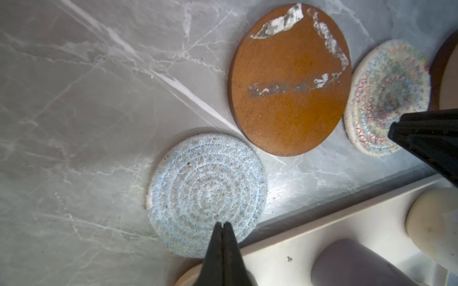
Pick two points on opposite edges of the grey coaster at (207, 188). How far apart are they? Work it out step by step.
Physical size ~ 10.4 cm
Edges: (148, 217), (264, 168)
Apparent size = sqrt((264 - 148)**2 + (217 - 168)**2) = 126 px
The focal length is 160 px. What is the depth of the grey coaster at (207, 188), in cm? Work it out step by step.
Distance from the camera = focal length * physical size / apparent size = 160 * 10.4 / 126 = 13.2 cm
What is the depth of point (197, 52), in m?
0.119
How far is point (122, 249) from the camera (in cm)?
13.6
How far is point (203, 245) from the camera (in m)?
0.148
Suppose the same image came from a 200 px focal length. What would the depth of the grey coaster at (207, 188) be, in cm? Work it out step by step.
Distance from the camera = focal length * physical size / apparent size = 200 * 10.4 / 126 = 16.5 cm
